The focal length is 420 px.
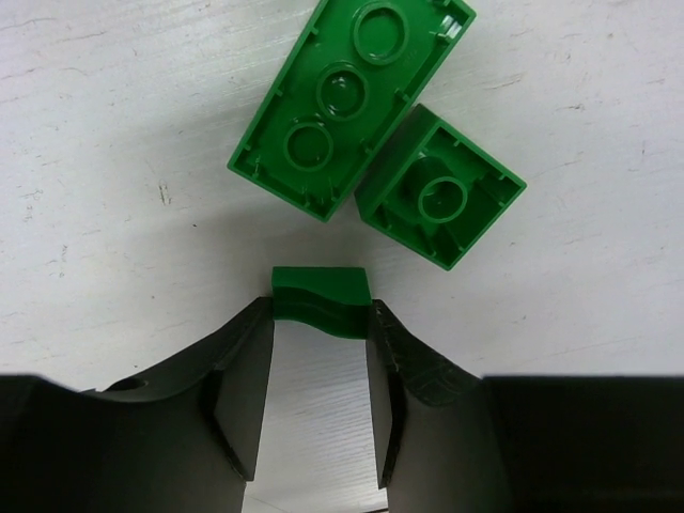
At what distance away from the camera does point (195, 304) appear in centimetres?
14.7

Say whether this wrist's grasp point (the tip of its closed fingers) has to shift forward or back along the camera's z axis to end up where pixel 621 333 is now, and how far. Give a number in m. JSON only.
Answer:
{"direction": "forward", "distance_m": 0.024}

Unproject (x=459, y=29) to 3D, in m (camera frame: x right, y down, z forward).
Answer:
(0.030, -0.055, 0.098)

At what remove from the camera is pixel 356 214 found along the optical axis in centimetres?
13.4

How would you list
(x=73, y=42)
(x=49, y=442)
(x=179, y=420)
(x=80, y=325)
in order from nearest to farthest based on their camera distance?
(x=49, y=442), (x=179, y=420), (x=73, y=42), (x=80, y=325)

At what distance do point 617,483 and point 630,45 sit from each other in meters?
0.129

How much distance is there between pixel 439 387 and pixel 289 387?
111 millimetres

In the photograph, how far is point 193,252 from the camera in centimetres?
13.7

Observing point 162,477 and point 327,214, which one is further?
point 327,214

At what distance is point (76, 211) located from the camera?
0.126 metres

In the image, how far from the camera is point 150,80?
0.358ft

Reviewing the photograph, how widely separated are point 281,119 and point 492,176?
58mm

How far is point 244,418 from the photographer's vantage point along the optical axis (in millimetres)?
101

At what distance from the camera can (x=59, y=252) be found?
133mm

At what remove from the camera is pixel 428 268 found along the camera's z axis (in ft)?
0.485

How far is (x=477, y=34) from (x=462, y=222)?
5.0 cm

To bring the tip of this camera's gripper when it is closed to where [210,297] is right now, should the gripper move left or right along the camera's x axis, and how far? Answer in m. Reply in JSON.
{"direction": "left", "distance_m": 0.038}

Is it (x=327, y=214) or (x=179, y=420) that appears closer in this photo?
(x=179, y=420)

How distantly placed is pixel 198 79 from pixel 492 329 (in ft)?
0.446

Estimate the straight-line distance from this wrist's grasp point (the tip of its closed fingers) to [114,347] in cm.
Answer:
7.8

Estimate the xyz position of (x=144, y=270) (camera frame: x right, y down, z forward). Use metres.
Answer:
(-0.063, 0.003, 0.139)

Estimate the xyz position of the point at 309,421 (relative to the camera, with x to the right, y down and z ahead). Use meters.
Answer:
(-0.011, 0.071, 0.186)

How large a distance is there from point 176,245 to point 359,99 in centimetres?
7.3

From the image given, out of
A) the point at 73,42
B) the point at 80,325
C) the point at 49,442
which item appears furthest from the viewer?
the point at 80,325

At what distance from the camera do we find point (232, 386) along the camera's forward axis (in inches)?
3.53

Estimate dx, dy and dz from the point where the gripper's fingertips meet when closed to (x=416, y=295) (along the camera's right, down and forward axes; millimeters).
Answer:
(35, -4, 4)
